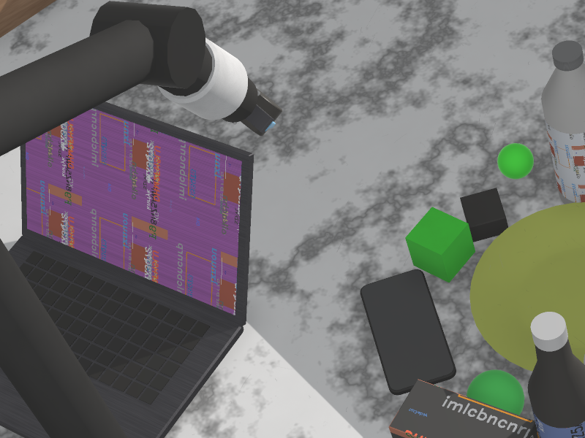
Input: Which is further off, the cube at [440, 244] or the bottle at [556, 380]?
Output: cube
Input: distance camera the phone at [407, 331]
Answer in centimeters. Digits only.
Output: 174
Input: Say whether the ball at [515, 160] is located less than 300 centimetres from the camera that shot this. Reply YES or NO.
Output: YES.
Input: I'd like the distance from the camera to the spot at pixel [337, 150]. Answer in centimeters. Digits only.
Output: 194
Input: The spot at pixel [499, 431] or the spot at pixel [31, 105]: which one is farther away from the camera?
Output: spot at pixel [499, 431]
